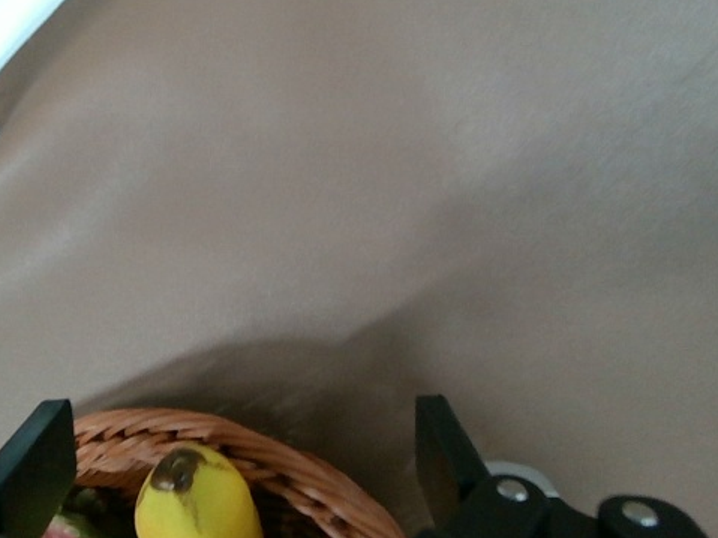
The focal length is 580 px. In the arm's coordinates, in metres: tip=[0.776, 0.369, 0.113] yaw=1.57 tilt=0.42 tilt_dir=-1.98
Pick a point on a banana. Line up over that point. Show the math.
Banana: at (195, 508)
Going straight down, the gripper lands at: (350, 335)
Gap right in the image ≈ -0.018 m
Gap up in the image ≈ -0.032 m
Image right, in the arm's axes = (cos(yaw), sin(yaw)) = (cos(1.57), sin(1.57)) = (0.001, 1.000)
Image up, in the arm's axes = (-sin(yaw), cos(yaw)) = (-1.000, 0.001)
Move = gap right × image right + gap up × image up = -0.018 × (0.001, 1.000) + (-0.032) × (-1.000, 0.001) = (0.032, -0.018) m
Target = tip + move = (0.776, 0.369) + (0.032, -0.018) = (0.808, 0.351) m
Length of the move = √(0.032² + (-0.018)²) = 0.037 m
Lined up before the move (within 0.02 m)? 0.037 ≥ 0.02, so no
